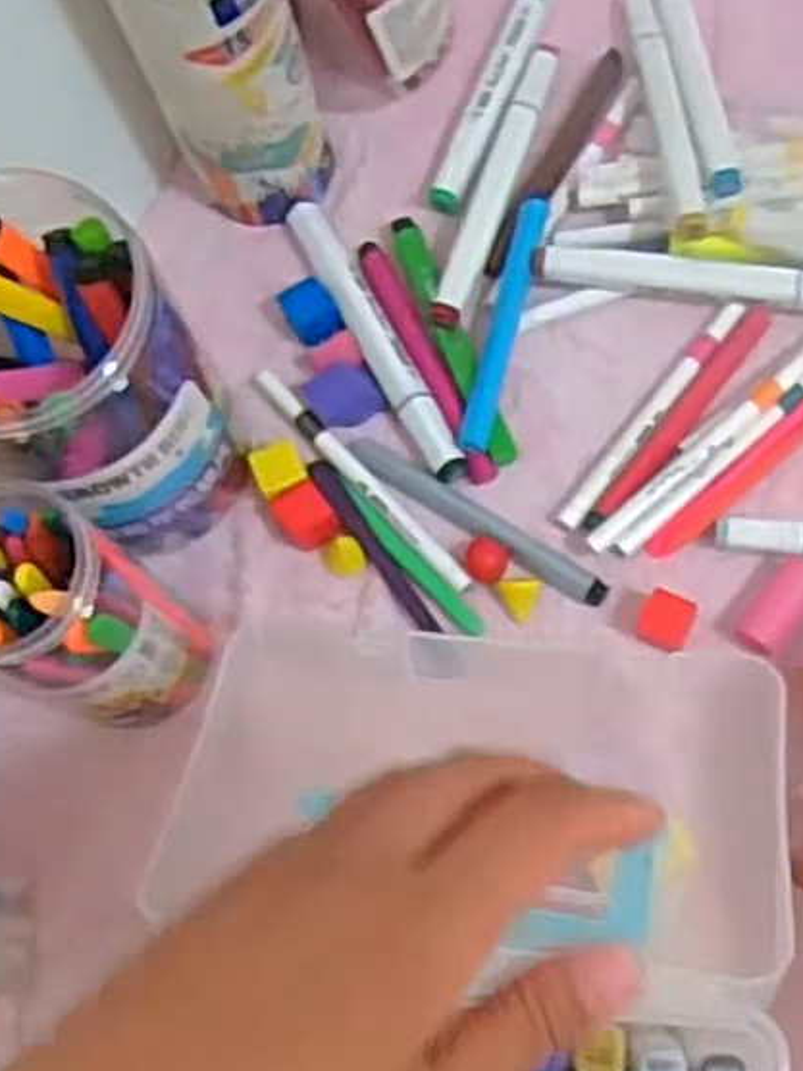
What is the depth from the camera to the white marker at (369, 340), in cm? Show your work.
Edge pixels: (295, 203), (455, 479)
Actual size parallel to the image plane ≈ 14.0 cm
Apparent size = √((455 - 295)² + (479 - 203)²) = 319 px
Focal length ≈ 1260 px
Distance from the camera = focal length × actual size / apparent size = 1260 × 14.0 / 319 = 55.3 cm
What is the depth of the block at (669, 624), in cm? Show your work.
Edge pixels: (638, 606), (693, 627)
Actual size parallel to the image plane ≈ 2.4 cm
Apparent size = √((693 - 638)² + (627 - 606)²) = 59 px
Distance from the camera = focal length × actual size / apparent size = 1260 × 2.4 / 59 = 51.3 cm
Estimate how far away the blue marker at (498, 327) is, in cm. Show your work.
Edge pixels: (537, 196), (470, 456)
Actual size parallel to the image plane ≈ 11.8 cm
Apparent size = √((537 - 470)² + (456 - 196)²) = 268 px
Distance from the camera = focal length × actual size / apparent size = 1260 × 11.8 / 268 = 55.5 cm
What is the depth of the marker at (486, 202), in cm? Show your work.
Edge pixels: (547, 46), (442, 323)
Actual size parallel to the image plane ≈ 13.3 cm
Apparent size = √((547 - 442)² + (323 - 46)²) = 296 px
Distance from the camera = focal length × actual size / apparent size = 1260 × 13.3 / 296 = 56.6 cm
